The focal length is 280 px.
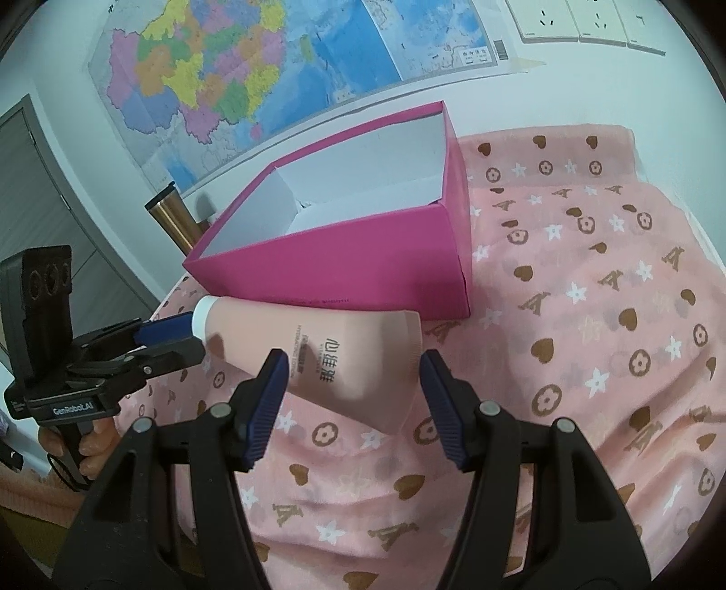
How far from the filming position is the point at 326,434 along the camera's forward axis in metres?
0.180

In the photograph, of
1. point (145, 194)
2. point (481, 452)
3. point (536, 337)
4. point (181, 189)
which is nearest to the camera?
point (481, 452)

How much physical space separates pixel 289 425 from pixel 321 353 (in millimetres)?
113

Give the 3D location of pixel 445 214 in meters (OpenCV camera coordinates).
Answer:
(0.049, -0.038, 0.139)

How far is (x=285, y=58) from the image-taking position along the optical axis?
305 millimetres

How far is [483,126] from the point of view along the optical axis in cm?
29.9

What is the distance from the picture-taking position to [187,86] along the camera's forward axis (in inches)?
14.58

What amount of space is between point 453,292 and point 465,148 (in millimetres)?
239

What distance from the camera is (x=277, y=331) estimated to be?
136 millimetres

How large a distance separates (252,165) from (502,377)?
0.533 m

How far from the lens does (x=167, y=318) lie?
18.1 cm

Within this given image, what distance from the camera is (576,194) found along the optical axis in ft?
0.750

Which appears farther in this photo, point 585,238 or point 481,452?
point 585,238

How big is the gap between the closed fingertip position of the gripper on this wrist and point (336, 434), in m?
0.083

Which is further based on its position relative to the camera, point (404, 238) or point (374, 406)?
point (404, 238)

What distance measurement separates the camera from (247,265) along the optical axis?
0.231 m

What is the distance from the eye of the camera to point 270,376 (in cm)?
8.8

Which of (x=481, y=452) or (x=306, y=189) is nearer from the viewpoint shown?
(x=481, y=452)

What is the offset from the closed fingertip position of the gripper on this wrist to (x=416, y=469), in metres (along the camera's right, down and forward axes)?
(0.037, 0.074, 0.010)

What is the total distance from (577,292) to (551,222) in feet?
0.310

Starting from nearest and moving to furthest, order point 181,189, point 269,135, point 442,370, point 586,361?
point 442,370 → point 586,361 → point 269,135 → point 181,189

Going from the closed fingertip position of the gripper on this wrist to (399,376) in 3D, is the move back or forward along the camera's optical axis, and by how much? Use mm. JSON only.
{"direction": "back", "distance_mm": 20}

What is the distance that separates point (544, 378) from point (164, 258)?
4.127ft

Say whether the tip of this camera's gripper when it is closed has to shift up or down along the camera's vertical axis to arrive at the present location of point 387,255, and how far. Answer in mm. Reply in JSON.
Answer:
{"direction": "up", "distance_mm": 56}

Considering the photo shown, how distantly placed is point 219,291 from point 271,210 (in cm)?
17.6

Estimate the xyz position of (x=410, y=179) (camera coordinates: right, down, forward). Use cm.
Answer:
(8.2, -15.1, 37.1)

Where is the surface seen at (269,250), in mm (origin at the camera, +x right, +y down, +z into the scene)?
(-63, -28, 205)
